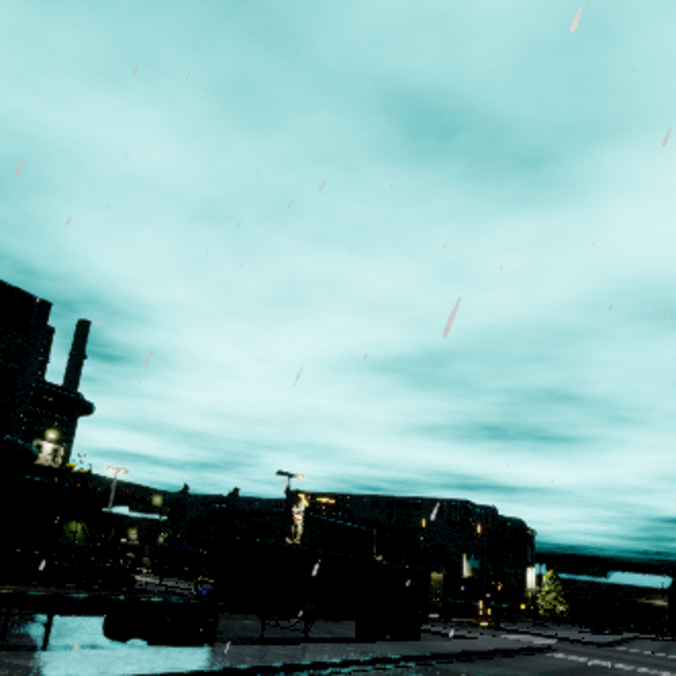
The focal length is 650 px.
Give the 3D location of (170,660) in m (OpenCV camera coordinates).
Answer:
(-4.36, 8.31, 15.97)

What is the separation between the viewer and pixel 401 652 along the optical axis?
86.8ft

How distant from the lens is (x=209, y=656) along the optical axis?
17.6m

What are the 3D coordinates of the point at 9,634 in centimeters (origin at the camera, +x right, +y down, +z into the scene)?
(-1030, 936, 1881)

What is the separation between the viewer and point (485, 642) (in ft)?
129

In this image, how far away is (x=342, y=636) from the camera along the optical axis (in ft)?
115

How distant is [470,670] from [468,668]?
65cm

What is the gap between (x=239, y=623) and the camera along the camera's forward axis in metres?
31.5

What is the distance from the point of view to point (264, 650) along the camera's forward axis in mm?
20723

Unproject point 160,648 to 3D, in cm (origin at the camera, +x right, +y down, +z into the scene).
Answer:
(-514, 891, 1774)

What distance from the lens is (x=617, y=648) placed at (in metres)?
58.9

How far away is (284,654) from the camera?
20497mm

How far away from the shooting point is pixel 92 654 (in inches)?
594
